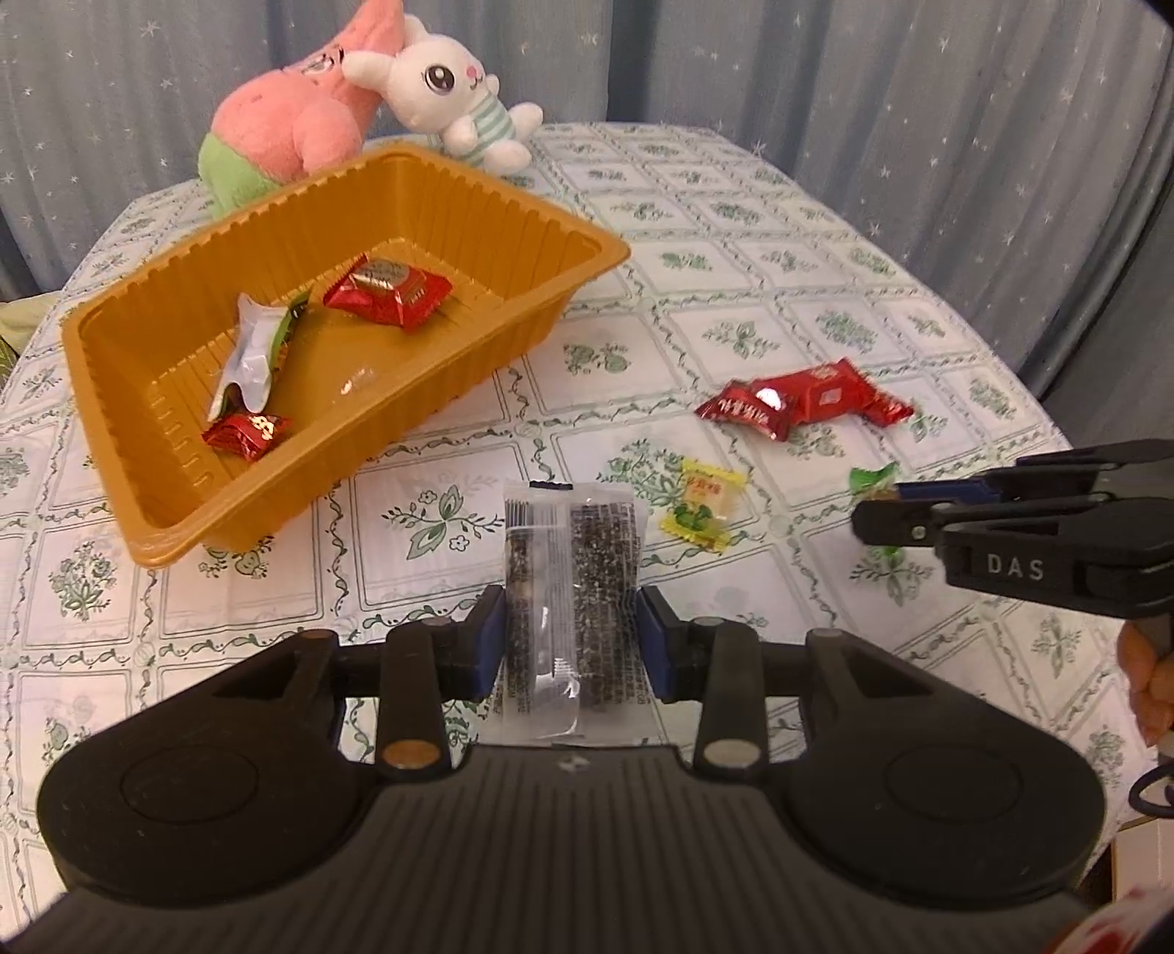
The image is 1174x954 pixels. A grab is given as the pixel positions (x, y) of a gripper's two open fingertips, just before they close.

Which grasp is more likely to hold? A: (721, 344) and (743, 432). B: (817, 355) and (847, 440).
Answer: B

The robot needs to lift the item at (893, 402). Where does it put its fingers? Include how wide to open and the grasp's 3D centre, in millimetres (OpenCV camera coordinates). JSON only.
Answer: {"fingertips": [[790, 365], [857, 438]], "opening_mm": 63, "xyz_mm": [147, -38, 297]}

